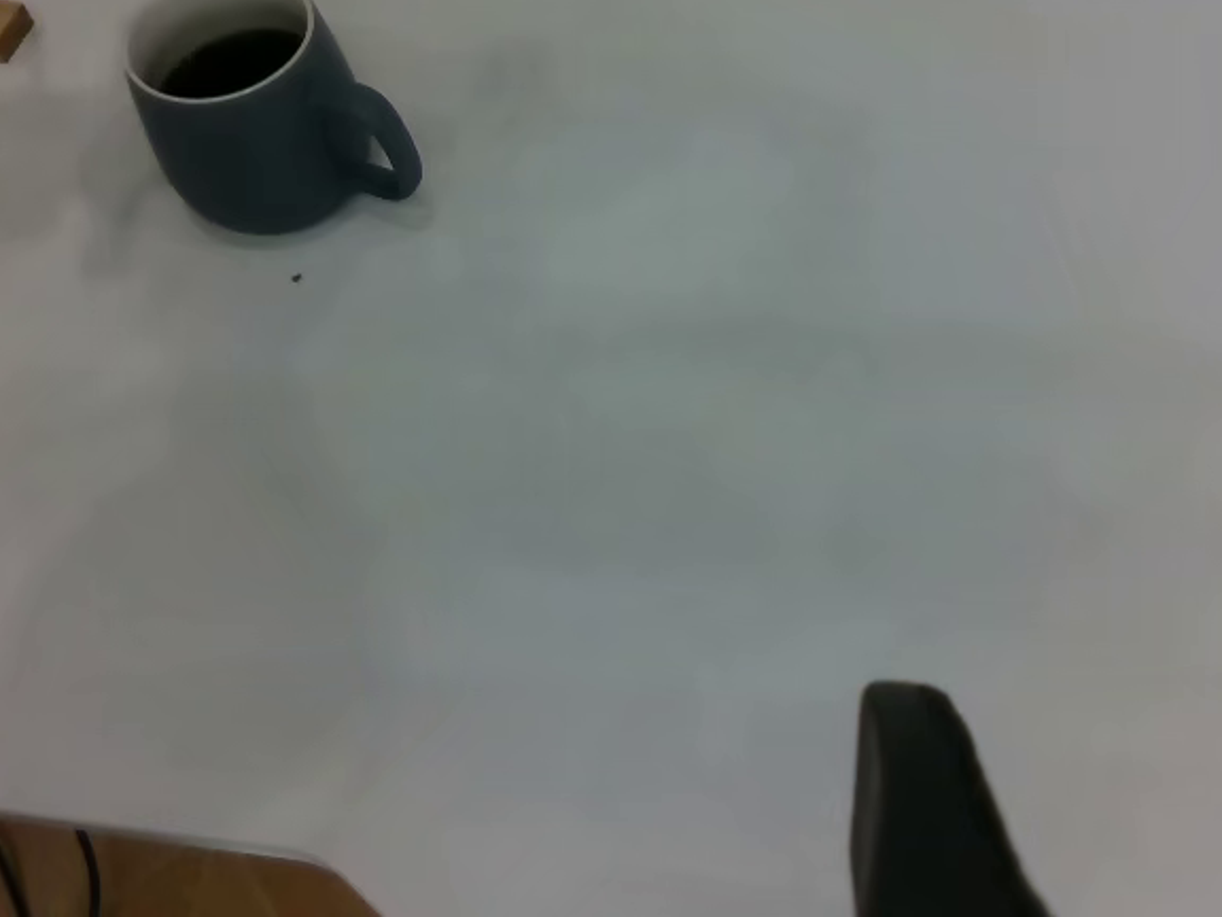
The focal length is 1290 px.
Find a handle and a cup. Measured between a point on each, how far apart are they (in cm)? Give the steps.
Handle: pixel (361, 105), depth ≈ 48.5 cm
Cup: pixel (259, 119), depth ≈ 46.6 cm
Offset in the image plane ≈ 3.4 cm
Depth offset = 48.5 - 46.6 = 1.9 cm
Total distance = sqrt(offset in the image plane^2 + depth offset^2) = sqrt(3.4^2 + 1.9^2) = 3.9 cm
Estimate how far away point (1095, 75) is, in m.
0.554
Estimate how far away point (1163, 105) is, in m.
0.545
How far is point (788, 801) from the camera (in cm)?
41.5
